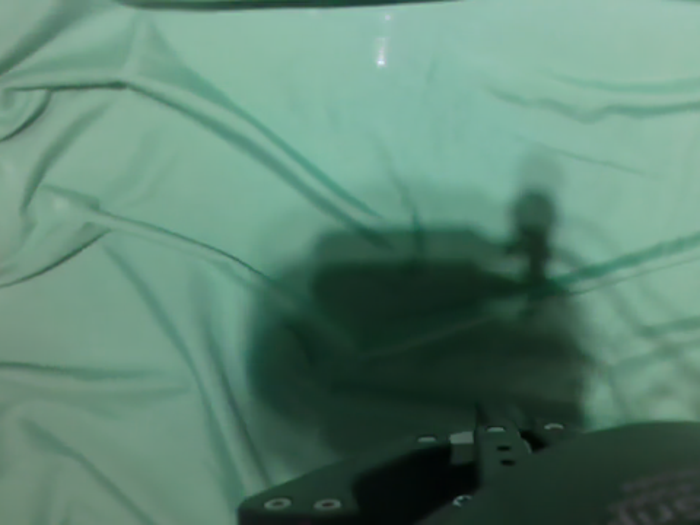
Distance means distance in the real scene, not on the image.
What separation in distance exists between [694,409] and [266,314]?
0.291 m

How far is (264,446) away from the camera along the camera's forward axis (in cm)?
44.0

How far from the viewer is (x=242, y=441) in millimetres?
439

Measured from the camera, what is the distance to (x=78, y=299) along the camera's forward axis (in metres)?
0.420

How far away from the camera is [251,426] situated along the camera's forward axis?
43.7cm

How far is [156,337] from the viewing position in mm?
424

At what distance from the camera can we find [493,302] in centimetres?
41.8

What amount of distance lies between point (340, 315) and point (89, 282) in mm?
155

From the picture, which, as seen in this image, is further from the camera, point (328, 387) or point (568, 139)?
point (328, 387)

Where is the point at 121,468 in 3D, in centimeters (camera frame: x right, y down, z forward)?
(-14.9, 13.5, 44.4)

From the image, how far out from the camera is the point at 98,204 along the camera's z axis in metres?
0.407

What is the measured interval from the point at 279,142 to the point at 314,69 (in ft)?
0.156

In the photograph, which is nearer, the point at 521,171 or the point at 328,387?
the point at 521,171

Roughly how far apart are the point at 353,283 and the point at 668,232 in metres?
0.202

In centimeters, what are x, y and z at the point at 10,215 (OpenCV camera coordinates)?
(-20.2, -2.8, 40.9)

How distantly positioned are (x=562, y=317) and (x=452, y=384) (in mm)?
83

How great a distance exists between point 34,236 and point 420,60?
255 mm

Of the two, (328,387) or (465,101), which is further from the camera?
(328,387)

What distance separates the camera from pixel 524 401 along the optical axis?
43.1cm

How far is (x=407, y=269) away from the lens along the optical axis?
414mm

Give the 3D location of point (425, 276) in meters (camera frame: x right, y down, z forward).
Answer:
(0.048, 0.009, 0.415)
